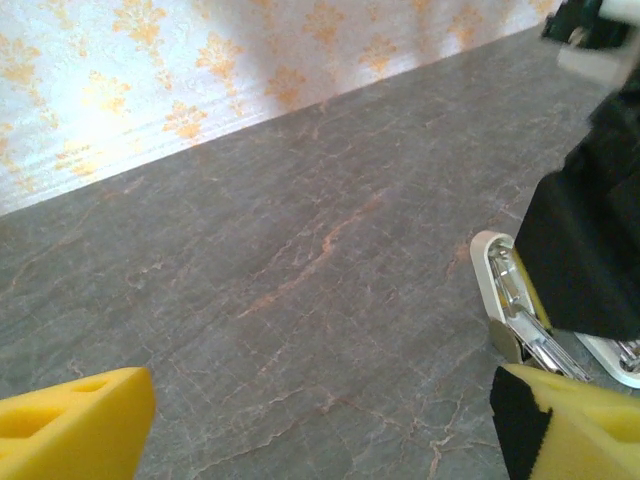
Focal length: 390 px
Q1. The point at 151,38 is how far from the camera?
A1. 45.1 cm.

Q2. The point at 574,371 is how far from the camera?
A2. 23.0 cm.

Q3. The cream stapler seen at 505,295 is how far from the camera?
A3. 23.6 cm.

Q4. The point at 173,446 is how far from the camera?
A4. 24.8 cm.

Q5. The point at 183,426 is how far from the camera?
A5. 25.6 cm.

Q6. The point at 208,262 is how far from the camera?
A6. 36.5 cm.

